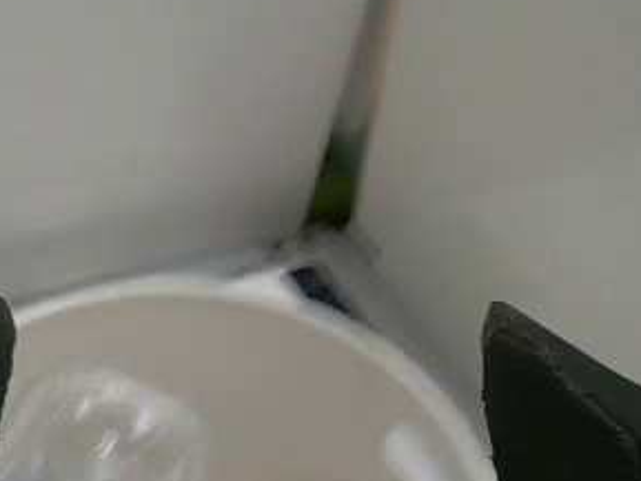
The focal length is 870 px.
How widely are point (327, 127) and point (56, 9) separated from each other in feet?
0.853

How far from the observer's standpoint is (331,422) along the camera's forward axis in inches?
12.95

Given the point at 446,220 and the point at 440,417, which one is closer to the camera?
the point at 440,417

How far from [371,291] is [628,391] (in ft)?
1.946

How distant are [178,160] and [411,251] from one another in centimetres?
19.3

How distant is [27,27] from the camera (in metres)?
0.514

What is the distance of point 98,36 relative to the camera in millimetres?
544

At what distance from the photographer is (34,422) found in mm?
310

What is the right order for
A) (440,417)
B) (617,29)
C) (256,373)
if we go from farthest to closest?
(617,29)
(256,373)
(440,417)

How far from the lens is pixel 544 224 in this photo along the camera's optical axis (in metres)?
0.541

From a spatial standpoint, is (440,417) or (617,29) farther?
(617,29)

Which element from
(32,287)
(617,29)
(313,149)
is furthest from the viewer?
(313,149)

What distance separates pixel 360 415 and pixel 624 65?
251 mm

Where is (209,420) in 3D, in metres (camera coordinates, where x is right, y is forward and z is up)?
(-0.044, 0.344, -0.071)

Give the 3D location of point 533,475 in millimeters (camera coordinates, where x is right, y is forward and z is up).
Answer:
(29, 120, -32)

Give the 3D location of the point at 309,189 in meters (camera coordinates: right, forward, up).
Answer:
(-0.010, 0.754, 0.044)

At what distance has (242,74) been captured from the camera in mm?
625

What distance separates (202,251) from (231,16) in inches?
8.62

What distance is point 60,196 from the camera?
61.8 centimetres

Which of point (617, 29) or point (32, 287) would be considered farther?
point (32, 287)

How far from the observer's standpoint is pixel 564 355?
0.117m

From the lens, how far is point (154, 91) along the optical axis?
0.596m

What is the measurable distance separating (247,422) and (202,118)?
34.0 cm
